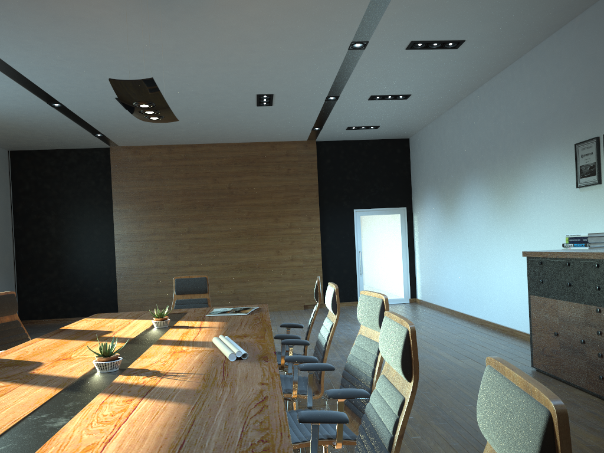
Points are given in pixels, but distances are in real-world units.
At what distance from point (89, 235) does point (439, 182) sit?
24.1 feet

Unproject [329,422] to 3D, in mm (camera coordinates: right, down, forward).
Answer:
(116, 722, 2202)

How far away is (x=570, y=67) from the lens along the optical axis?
5.75 m

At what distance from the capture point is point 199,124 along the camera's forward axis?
9586 millimetres

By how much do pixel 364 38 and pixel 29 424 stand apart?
531 centimetres

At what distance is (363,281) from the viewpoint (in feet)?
38.5

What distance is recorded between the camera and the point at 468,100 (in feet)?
27.9

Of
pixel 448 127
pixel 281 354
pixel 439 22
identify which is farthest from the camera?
pixel 448 127

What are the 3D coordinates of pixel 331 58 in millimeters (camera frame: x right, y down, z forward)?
(364, -2390, 6506)

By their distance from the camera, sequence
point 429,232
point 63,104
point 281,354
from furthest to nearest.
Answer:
point 429,232, point 63,104, point 281,354

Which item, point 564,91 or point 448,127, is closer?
point 564,91

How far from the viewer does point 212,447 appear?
1590 millimetres

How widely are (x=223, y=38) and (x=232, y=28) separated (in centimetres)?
28

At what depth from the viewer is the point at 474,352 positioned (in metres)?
6.39

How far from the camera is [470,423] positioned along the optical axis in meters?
3.95

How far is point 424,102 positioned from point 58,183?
304 inches

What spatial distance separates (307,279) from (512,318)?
5.03 metres

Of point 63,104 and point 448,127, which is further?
point 448,127

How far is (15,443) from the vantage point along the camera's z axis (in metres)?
1.72

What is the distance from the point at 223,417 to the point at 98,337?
2.34 metres

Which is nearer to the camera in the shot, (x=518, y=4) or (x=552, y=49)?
(x=518, y=4)

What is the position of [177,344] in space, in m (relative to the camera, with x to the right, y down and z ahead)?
(-0.81, 0.61, 3.39)

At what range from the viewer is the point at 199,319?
4.56 metres
